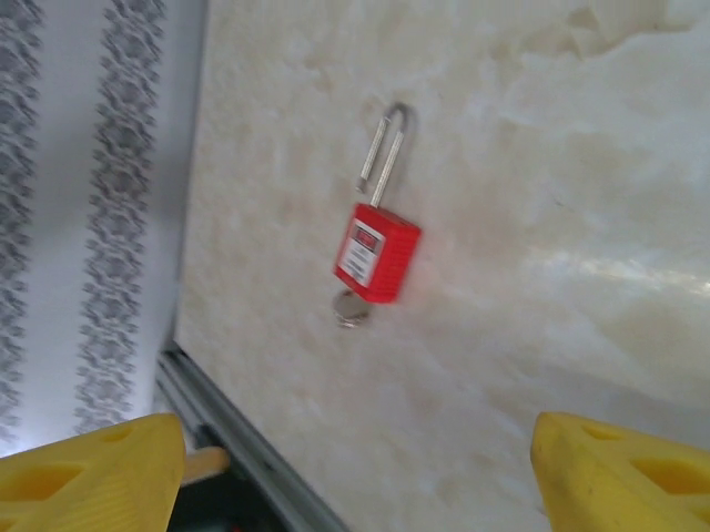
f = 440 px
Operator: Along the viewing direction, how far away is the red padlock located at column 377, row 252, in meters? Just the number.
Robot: 0.229
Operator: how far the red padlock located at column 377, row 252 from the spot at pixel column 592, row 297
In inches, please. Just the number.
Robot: 4.1
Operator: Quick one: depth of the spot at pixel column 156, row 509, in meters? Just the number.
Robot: 0.081
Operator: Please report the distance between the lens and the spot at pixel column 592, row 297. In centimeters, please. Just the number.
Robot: 16.1
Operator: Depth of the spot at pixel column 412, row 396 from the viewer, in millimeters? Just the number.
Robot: 233
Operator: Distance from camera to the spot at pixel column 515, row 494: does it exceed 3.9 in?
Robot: Yes
